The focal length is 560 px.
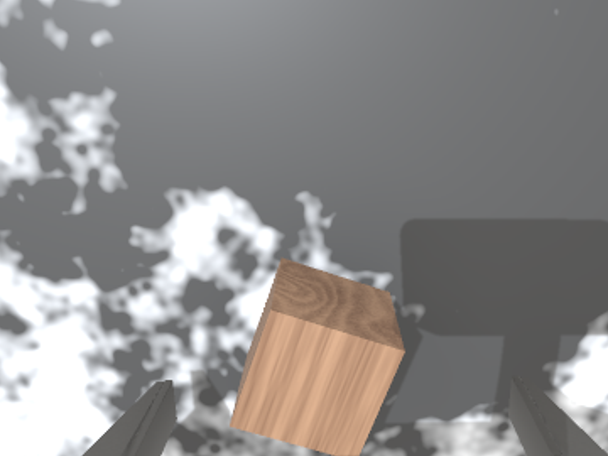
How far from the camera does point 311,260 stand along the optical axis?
0.547ft

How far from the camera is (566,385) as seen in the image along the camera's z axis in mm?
177

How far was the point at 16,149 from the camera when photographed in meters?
0.160

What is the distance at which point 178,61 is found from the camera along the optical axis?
150mm

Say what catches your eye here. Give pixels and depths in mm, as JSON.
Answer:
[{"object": "block", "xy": [320, 362], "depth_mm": 138}]

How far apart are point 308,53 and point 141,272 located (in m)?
0.080

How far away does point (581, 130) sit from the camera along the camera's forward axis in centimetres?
15.2

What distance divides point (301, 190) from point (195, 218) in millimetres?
32

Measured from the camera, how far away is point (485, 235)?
0.533 feet

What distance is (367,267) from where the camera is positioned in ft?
0.547

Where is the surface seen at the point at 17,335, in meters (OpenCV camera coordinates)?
(-0.086, 0.032, 0.178)

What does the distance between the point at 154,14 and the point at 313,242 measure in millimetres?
74

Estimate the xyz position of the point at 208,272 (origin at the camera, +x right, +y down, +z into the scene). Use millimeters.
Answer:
(-28, 13, 169)

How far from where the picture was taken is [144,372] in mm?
180
